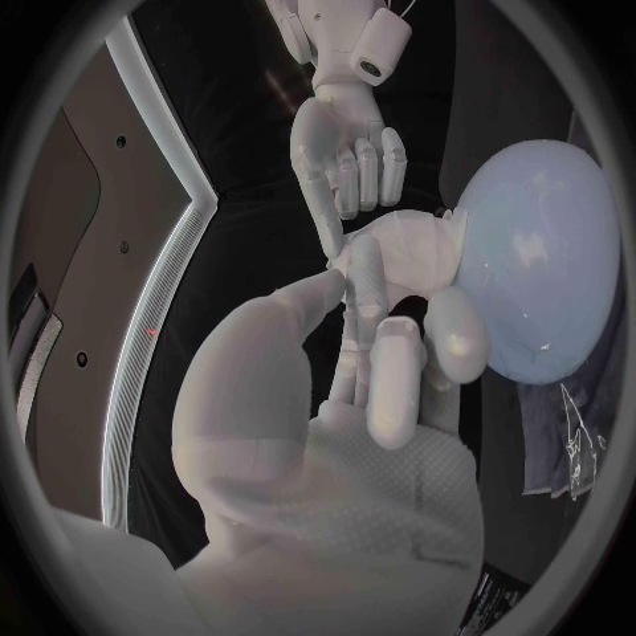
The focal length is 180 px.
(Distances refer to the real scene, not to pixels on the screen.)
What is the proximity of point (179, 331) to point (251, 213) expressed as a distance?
0.76m

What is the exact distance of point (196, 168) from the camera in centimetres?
102.9

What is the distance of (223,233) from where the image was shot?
3.633 feet

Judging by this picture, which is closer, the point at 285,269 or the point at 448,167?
the point at 448,167

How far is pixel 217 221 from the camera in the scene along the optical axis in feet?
3.90

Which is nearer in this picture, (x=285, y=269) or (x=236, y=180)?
(x=285, y=269)

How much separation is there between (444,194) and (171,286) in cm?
153.6

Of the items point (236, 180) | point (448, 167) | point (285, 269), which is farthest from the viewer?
point (236, 180)

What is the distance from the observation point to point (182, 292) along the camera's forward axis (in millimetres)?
1014

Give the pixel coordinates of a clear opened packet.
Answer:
(577,424)

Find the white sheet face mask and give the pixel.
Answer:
[404,248]

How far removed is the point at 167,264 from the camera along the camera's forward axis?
971 millimetres

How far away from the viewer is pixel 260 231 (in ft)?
3.27

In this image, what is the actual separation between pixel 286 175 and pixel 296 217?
33.0cm

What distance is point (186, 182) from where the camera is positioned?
0.98 metres

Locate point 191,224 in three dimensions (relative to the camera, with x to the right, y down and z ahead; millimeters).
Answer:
(-986, -579, 1106)

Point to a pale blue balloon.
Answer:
(537, 277)

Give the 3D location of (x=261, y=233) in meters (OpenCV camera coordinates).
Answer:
(-0.345, -0.401, 0.986)

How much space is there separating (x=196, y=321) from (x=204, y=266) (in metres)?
0.33

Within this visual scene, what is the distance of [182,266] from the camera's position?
1.08 metres
